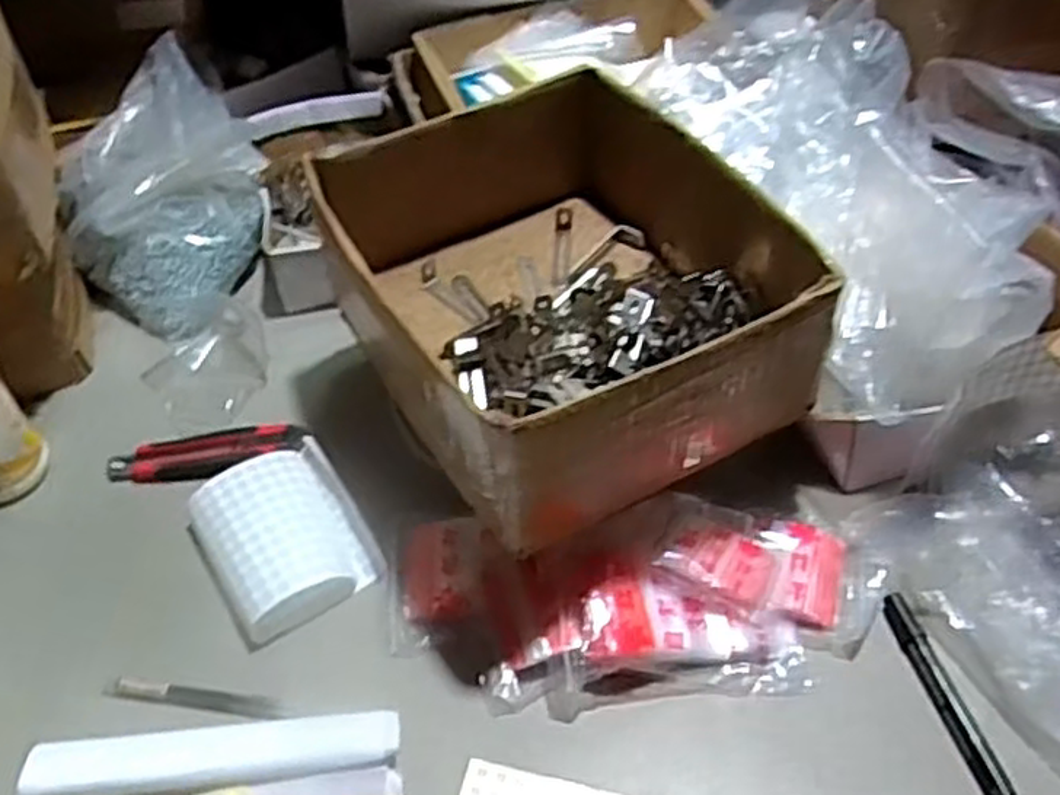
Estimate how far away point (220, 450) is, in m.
0.740
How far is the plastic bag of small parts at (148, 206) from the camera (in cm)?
87.5
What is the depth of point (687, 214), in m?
0.617
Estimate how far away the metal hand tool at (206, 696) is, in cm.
61.2
